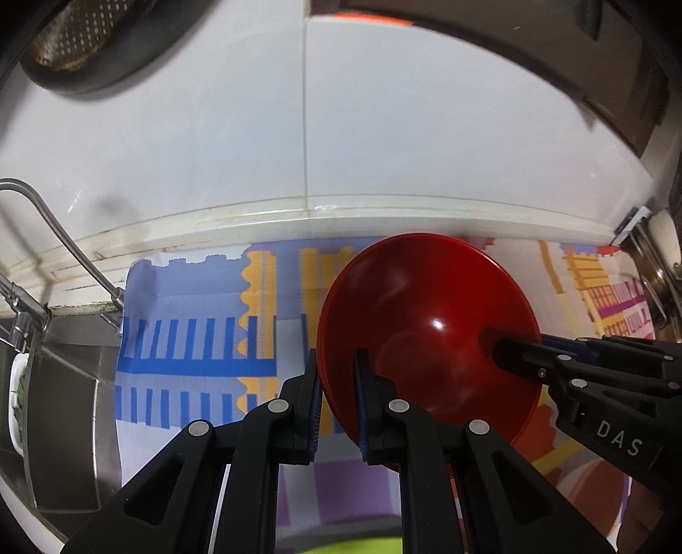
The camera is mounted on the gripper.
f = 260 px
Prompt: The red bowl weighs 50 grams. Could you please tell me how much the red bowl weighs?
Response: The red bowl weighs 50 grams.

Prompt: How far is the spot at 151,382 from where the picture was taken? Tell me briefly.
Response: Around 7.7 in.

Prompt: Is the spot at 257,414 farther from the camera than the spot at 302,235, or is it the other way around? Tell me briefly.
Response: The spot at 302,235 is deeper.

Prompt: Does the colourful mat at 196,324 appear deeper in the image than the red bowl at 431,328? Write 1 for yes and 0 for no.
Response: 1

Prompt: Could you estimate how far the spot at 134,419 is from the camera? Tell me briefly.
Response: Around 6.8 in.

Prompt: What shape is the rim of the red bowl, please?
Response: Round, like a circle

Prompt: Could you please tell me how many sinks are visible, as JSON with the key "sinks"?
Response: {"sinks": 1}

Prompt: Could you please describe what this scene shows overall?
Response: This is a kitchen counter covered with a colourful patterned mat, with a white tiled wall behind it and a metal sink on the left. A black gripper reaches in from the bottom of the view, close to a shiny red bowl. A black arm marked "DAS" comes in from the right.

